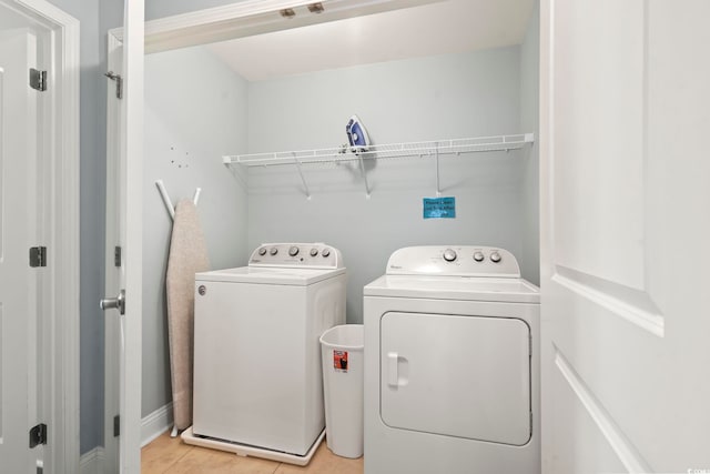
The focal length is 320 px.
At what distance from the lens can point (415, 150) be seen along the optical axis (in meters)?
2.42

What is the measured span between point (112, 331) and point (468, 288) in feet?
5.49

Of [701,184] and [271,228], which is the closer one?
[701,184]

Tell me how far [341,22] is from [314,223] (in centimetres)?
142

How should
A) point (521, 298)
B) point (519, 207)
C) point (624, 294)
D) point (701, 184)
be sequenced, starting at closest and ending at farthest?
point (701, 184) < point (624, 294) < point (521, 298) < point (519, 207)

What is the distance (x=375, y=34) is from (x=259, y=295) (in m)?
1.87

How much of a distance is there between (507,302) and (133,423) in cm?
140

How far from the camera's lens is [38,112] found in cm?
137

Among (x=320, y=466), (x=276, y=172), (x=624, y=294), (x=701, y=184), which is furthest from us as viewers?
(x=276, y=172)

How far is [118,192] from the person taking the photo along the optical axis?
1.46 meters

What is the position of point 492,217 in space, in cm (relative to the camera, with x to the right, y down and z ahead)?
(99, -14, 234)

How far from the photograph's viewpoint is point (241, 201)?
274cm

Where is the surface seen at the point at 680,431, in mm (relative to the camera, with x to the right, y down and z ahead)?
(304, 181, 301)

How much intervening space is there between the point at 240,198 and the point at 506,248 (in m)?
2.13

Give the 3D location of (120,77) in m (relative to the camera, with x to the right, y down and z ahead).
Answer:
(-1.01, -0.69, 1.39)

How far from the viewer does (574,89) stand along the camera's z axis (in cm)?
61

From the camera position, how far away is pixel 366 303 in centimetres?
149

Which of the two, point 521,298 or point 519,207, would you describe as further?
point 519,207

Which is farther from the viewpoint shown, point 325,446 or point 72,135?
point 325,446

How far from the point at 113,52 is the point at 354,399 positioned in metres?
2.03

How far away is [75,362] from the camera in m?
1.43

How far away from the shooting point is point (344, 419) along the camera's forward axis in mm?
1741

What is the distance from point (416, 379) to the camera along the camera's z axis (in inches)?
55.1
